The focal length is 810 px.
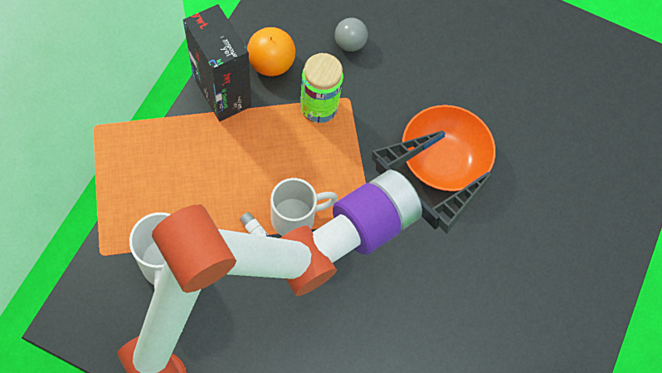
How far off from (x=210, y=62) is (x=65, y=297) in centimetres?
41.2

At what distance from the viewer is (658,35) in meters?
2.400

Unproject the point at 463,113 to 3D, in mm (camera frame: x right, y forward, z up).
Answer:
(217, 1332, 119)

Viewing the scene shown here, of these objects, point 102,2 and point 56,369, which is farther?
point 56,369

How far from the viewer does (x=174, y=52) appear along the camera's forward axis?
2.261 m

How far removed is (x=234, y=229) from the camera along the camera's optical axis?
4.181 ft

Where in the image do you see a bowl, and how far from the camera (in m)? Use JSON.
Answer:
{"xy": [453, 152], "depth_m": 1.347}

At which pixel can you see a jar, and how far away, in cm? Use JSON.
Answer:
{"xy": [321, 88], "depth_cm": 124.4}

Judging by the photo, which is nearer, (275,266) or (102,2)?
(275,266)

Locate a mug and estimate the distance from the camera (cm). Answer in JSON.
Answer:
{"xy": [296, 204], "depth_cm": 129.3}

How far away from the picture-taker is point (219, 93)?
1257 mm

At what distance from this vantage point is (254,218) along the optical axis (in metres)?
1.267

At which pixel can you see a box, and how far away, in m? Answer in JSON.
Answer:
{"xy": [218, 61], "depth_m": 1.186}

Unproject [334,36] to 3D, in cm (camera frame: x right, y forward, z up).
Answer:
(0.6, 139.0, 25.7)

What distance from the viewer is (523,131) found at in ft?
4.510

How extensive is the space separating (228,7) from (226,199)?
1.179 metres

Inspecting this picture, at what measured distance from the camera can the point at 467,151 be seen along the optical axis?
4.417ft

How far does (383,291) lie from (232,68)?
409mm

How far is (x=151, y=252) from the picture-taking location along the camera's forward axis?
124.8cm

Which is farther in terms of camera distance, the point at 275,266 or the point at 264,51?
the point at 264,51

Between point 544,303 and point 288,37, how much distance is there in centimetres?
59.0
